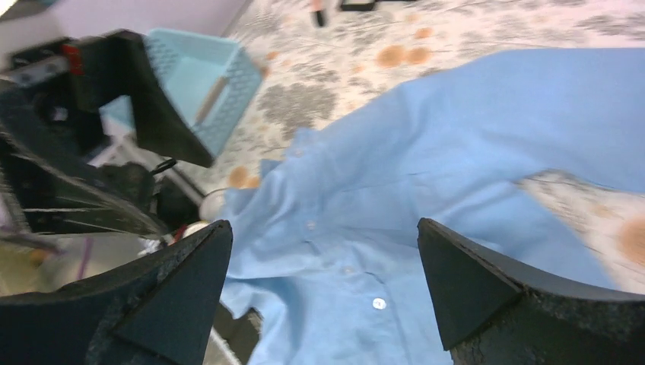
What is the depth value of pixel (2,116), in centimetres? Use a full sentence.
Seen from the camera, pixel (2,116) lies at a depth of 16.6 cm.
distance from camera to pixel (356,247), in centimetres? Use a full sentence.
Measured from the camera, pixel (356,247) is 32.2 cm away.
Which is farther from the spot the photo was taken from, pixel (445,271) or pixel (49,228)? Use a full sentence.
Out of pixel (445,271) and pixel (49,228), the one further from the camera is pixel (49,228).
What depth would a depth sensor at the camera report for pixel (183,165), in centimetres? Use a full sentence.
From the look of it, pixel (183,165) is 60.9 cm from the camera.
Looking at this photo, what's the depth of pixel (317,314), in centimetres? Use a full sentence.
From where the picture was taken, pixel (317,314) is about 38.0 cm away.
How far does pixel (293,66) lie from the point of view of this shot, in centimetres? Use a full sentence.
Pixel (293,66) has a depth from the camera of 56.6 cm.
